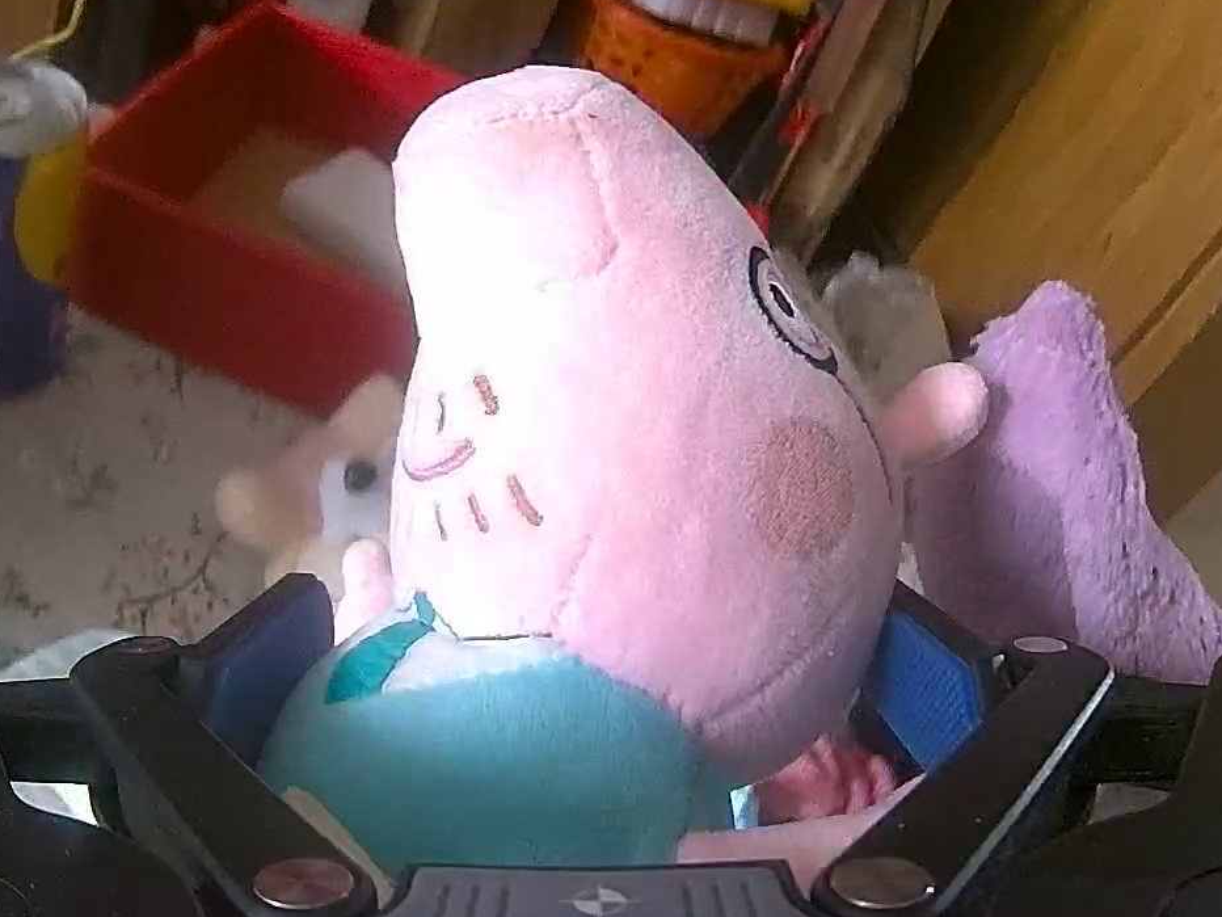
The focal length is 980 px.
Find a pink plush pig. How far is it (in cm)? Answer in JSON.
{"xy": [648, 503], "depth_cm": 10.9}
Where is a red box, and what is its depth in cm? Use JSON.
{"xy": [255, 307], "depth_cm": 34.3}
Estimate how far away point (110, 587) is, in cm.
28.5
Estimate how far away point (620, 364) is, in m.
0.111
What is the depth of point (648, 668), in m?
0.106
